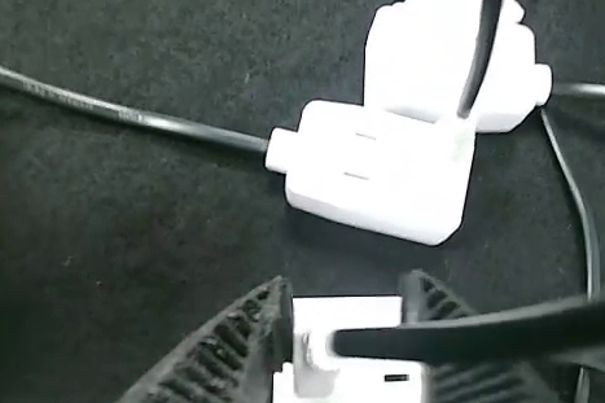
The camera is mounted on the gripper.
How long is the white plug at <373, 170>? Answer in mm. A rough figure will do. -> 56 mm
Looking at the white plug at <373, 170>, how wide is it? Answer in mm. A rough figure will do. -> 33 mm
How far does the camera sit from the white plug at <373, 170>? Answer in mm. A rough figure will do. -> 156 mm
